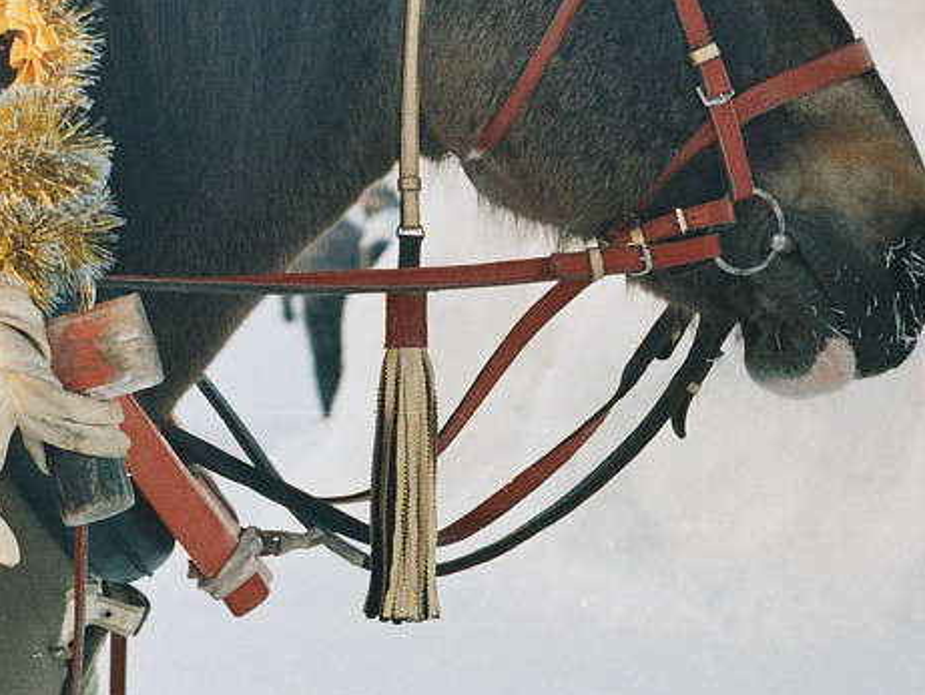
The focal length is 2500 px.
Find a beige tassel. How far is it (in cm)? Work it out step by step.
Position in the image: (404, 473)
Opposite edges: (402, 619), (406, 294)
Span in pixels = √((406 − 402)² + (619 − 294)²) = 325 px
Physical span ≈ 26.9 cm
Distance from the camera = focal length × physical span / span in pixels = 2500 × 26.9 / 325 = 206.9 cm
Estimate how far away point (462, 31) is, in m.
1.997
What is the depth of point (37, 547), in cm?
185.3
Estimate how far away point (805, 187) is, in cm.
201.8
